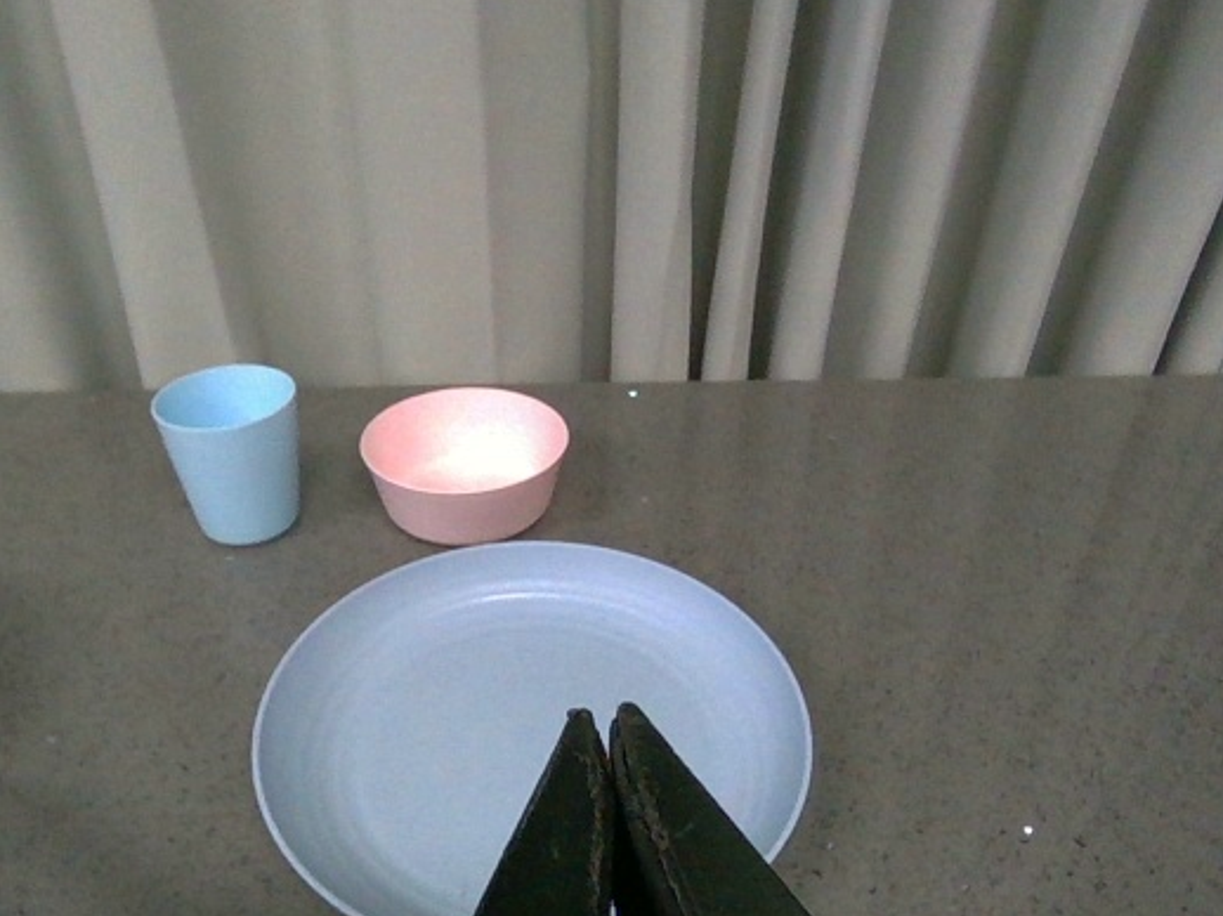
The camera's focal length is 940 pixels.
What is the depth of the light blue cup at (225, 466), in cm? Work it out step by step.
Actual span: about 10.0 cm
Endpoints: (223, 367), (228, 544)
Span in pixels = sqrt((228 - 223)^2 + (544 - 367)^2) = 177 px
Distance = focal length * actual span / span in pixels = 940 * 10.0 / 177 = 53.1 cm
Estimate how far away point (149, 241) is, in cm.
62.7
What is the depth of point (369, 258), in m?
0.648
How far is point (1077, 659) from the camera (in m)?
0.441
